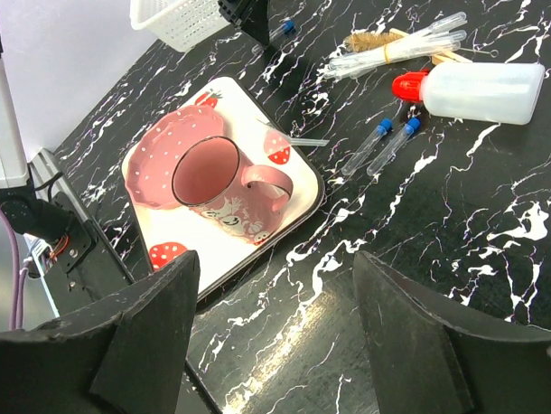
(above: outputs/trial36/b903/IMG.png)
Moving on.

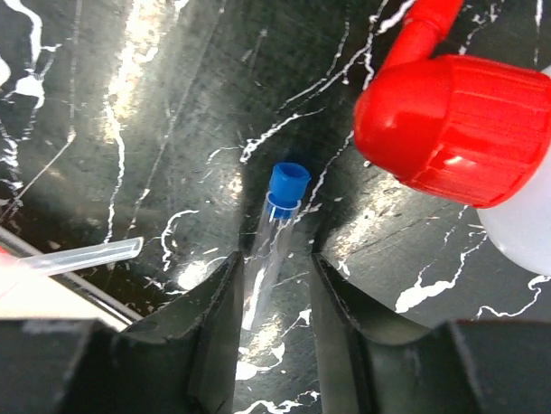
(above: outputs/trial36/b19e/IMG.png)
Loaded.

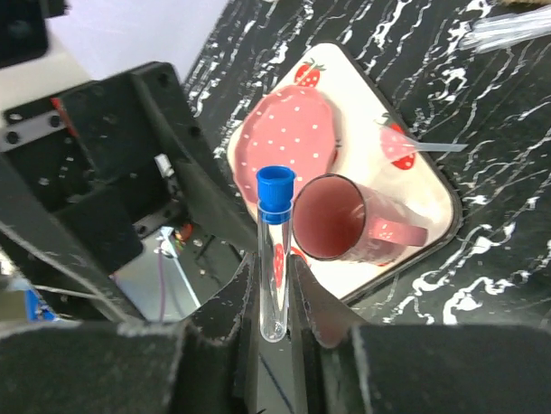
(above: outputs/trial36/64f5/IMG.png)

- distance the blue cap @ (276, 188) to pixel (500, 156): 34.0 centimetres
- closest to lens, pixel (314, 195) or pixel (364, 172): pixel (314, 195)
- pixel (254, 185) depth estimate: 57.6 centimetres
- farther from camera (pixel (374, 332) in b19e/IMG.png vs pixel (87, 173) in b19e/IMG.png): pixel (87, 173) in b19e/IMG.png
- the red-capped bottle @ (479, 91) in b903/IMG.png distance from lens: 36.3 centimetres
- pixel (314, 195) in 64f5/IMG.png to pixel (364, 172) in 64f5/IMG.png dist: 11.8 centimetres
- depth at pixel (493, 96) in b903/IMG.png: 35.6 centimetres
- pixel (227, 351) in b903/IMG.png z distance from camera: 40.7 centimetres
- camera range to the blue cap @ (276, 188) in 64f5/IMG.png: 12.1 centimetres
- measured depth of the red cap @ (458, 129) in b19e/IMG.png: 7.4 centimetres
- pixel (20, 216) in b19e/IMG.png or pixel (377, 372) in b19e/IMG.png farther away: pixel (20, 216) in b19e/IMG.png
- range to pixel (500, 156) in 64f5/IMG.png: 36.3 centimetres
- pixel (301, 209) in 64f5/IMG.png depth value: 37.7 centimetres
